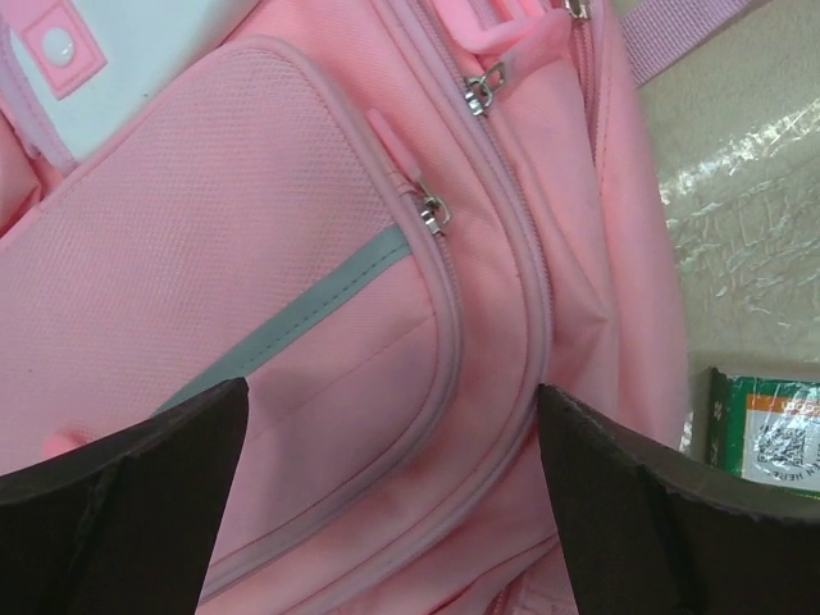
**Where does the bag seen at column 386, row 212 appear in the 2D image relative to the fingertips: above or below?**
The bag seen at column 386, row 212 appears above the fingertips in the 2D image.

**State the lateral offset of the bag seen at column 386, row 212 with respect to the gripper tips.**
Something like 0.1cm left.

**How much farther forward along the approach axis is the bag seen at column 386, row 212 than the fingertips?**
Approximately 4.1cm.

